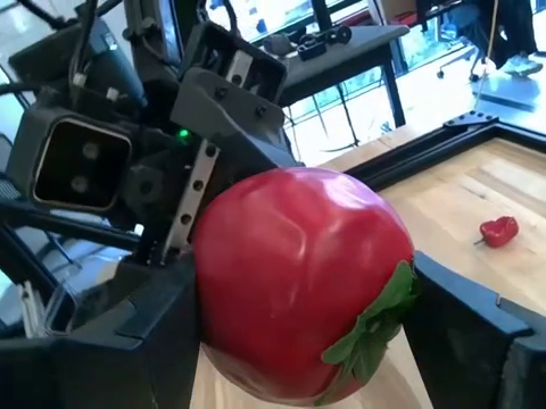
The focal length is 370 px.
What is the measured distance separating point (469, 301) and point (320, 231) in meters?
0.034

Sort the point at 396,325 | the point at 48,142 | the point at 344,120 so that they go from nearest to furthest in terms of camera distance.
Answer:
the point at 396,325 → the point at 48,142 → the point at 344,120

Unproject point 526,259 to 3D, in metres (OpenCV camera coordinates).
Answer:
(0.254, 0.055, 0.366)

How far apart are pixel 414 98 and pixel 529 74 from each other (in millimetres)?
806

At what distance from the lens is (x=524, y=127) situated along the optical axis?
53.2 cm

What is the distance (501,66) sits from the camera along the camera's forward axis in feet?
8.898

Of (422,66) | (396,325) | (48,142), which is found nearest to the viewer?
(396,325)

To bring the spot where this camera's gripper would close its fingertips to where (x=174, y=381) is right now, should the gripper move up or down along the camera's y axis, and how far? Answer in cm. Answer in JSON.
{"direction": "down", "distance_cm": 1.7}

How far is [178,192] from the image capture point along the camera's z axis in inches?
7.85

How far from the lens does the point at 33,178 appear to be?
6.64 inches

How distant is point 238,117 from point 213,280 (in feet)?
0.378

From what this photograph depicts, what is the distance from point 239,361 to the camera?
8.8cm

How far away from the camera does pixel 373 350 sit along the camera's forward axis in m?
0.091

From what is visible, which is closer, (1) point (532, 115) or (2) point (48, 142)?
(2) point (48, 142)

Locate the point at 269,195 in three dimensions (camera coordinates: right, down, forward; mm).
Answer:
(-1, -2, 95)

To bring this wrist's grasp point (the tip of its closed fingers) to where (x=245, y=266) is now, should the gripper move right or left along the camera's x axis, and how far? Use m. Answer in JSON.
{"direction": "left", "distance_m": 0.018}

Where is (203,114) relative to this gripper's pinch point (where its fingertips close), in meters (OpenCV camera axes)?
(-0.043, -0.060, 0.060)

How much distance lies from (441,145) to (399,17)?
5.936 feet

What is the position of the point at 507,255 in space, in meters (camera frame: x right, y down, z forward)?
(0.245, 0.053, 0.379)

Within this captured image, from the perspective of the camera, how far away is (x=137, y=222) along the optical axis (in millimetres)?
208

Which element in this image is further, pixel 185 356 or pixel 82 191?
pixel 82 191

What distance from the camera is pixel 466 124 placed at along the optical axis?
59.7 cm

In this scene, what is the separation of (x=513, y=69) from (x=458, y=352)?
3.280 metres

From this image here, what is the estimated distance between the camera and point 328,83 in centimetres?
87.2

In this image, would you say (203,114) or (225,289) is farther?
(203,114)

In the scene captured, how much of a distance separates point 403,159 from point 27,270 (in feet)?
1.939

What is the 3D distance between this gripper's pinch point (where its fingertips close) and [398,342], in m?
0.282
